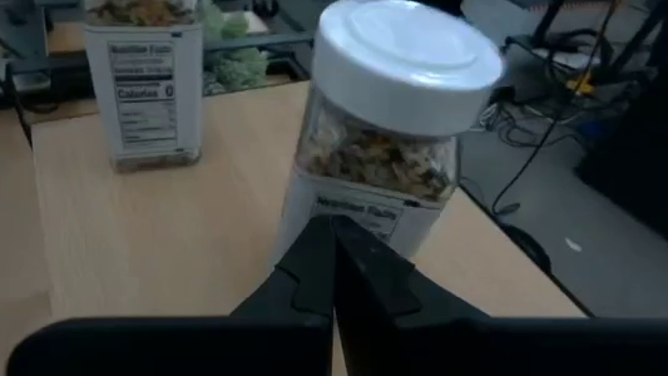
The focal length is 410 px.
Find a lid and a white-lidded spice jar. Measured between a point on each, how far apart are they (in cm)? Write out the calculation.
Lid: pixel (407, 69), depth ≈ 8.8 cm
White-lidded spice jar: pixel (143, 35), depth ≈ 14.7 cm
Offset in the image plane ≈ 8.3 cm
Depth offset = 14.7 − 8.8 = 5.9 cm
Distance = √(offset in the image plane² + depth offset²) = √(8.3² + 5.9²) = 10.2 cm
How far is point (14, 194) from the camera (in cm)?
34.8
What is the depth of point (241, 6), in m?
2.476
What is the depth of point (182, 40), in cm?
15.4
